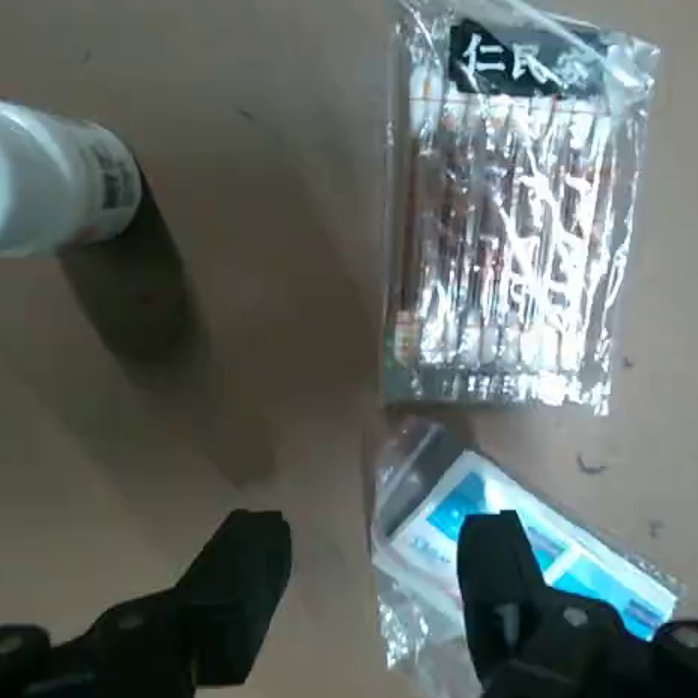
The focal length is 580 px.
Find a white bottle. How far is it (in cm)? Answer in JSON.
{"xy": [24, 181], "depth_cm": 11.3}
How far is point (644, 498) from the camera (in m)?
0.197
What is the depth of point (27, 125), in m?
0.120
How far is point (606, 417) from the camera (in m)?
0.188
